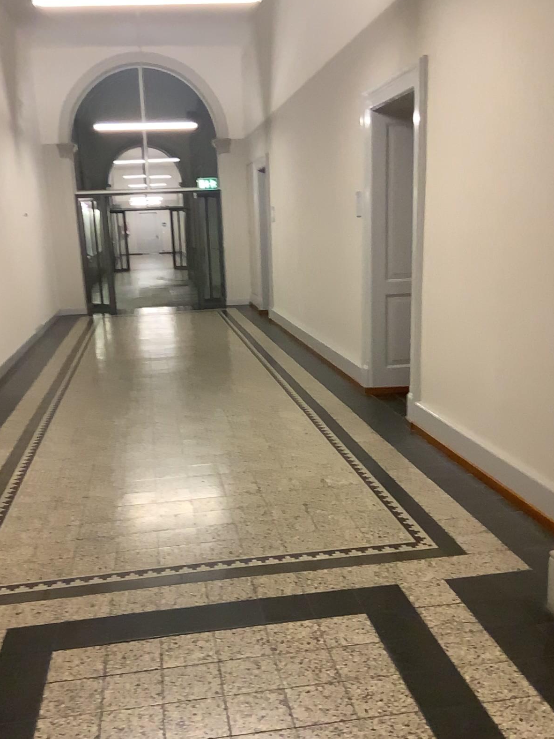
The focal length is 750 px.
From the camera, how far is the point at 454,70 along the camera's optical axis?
4.44 meters

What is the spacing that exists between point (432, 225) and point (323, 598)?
2.64m

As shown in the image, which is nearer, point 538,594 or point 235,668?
point 235,668

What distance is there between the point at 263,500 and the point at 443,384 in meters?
1.46

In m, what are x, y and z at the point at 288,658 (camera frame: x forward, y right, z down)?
(2.63, 0.04, 1.02)

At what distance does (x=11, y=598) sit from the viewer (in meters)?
3.09

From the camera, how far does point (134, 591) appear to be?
313cm

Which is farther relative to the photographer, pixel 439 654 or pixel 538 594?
pixel 538 594

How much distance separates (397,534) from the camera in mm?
3612

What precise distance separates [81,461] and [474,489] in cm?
245

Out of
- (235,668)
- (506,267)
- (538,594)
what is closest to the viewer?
(235,668)

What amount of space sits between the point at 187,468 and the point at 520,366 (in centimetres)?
205

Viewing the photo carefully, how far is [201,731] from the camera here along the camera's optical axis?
2247 millimetres

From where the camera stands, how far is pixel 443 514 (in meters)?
3.84

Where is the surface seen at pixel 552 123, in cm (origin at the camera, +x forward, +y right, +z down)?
(340, 122, -109)

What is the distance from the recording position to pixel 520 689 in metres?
2.41

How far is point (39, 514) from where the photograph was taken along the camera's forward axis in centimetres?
398

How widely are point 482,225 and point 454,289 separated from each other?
0.50 metres

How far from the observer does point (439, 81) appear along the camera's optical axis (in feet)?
15.2

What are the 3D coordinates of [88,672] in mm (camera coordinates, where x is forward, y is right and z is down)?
(2561, -658, 1056)

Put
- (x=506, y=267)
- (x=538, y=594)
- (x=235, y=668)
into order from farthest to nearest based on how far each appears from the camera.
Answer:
1. (x=506, y=267)
2. (x=538, y=594)
3. (x=235, y=668)

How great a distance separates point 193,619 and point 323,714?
2.50 feet
